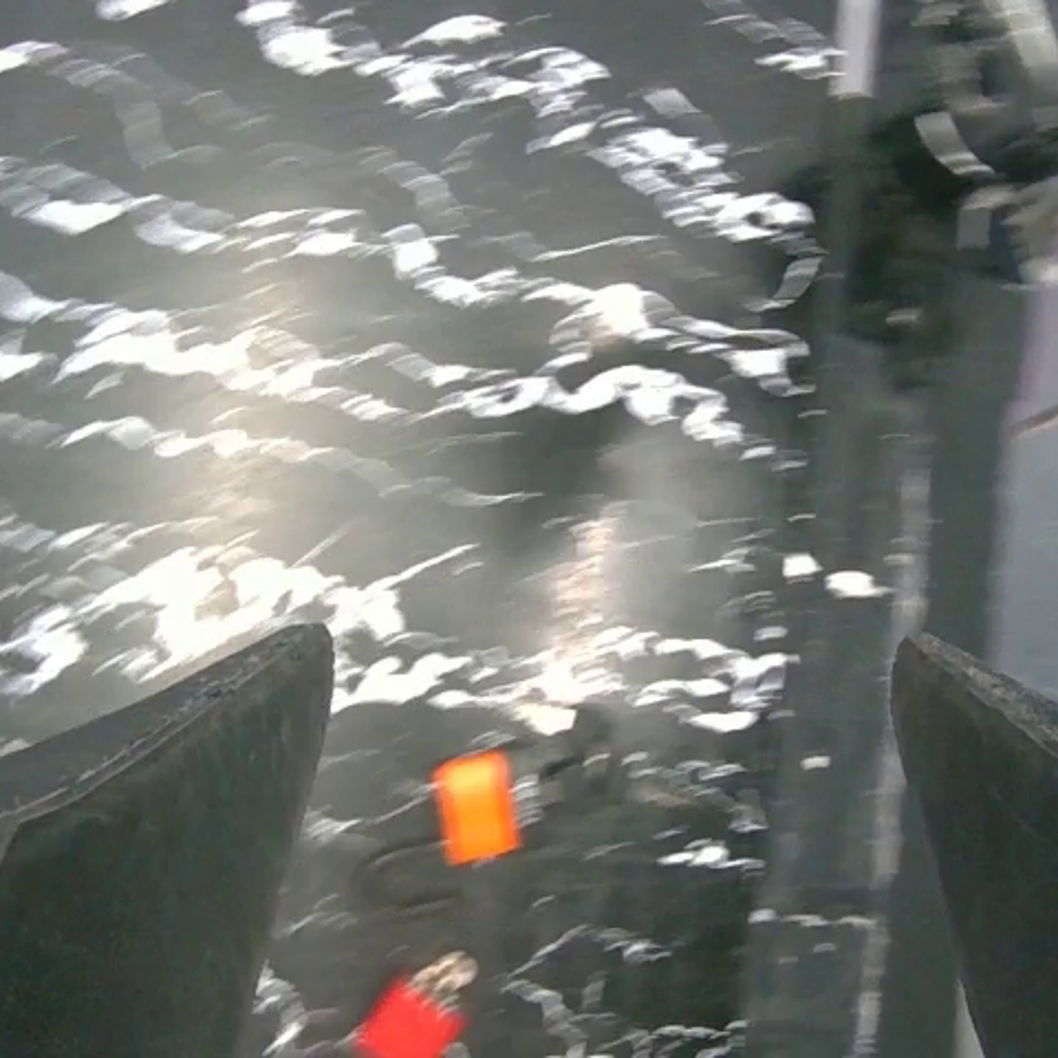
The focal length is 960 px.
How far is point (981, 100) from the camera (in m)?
0.40
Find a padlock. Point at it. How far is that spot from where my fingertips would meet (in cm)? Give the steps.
Where the fingertips would meet: at (606, 651), depth ≈ 14.9 cm
Padlock: at (472, 805), depth ≈ 40.3 cm
Forward = object depth - fingertip depth = 40.3 - 14.9 = 25.4 cm
Right of the fingertips ≈ -6.1 cm
Down from the fingertips ≈ 9.5 cm
Distance = √(forward² + right² + down²) = √(25.4² + (-6.1)² + 9.5²) = 27.8 cm
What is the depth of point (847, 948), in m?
0.47
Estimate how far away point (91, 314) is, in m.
0.40
